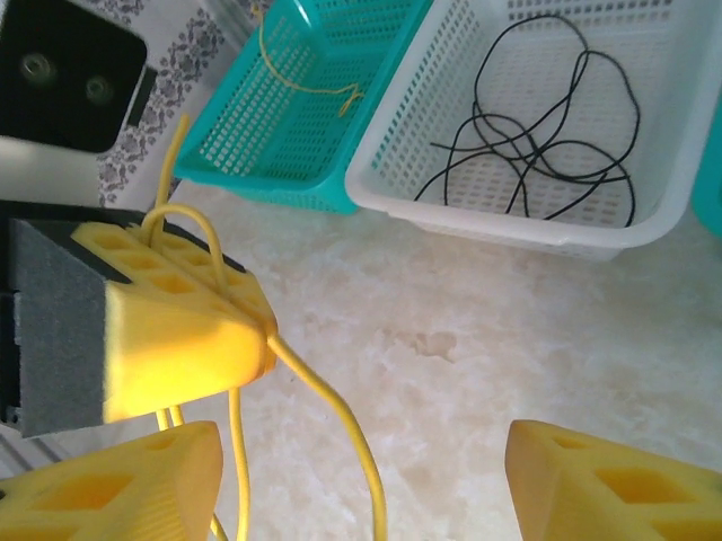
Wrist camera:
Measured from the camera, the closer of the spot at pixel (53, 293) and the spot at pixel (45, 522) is the spot at pixel (45, 522).
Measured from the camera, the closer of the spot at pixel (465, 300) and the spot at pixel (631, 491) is the spot at pixel (631, 491).
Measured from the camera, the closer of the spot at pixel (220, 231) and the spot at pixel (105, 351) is the spot at pixel (105, 351).
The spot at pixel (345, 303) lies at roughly 477 millimeters from the camera.
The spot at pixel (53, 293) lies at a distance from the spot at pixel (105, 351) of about 21 millimeters.
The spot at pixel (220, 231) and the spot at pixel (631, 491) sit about 610 millimeters from each other.
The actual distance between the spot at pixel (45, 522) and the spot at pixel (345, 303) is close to 420 millimeters.
